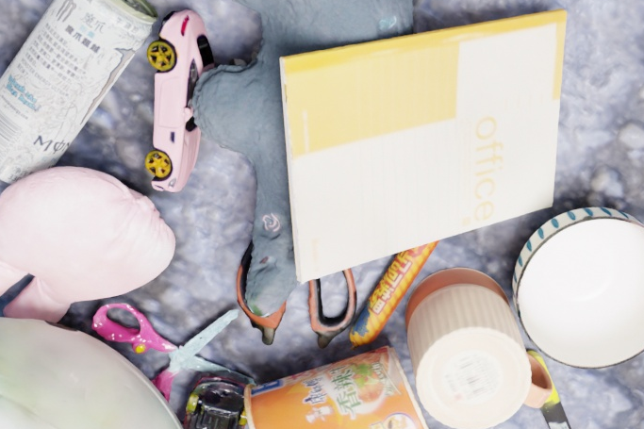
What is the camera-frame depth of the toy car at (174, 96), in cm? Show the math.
Edge pixels: (181, 10), (178, 192)
True span across the line of sight ≈ 12.2 cm
Span in pixels = √((181 - 178)² + (192 - 10)²) = 182 px
Focal length ≈ 870 px
Distance from the camera = focal length × true span / span in pixels = 870 × 12.2 / 182 = 58.3 cm
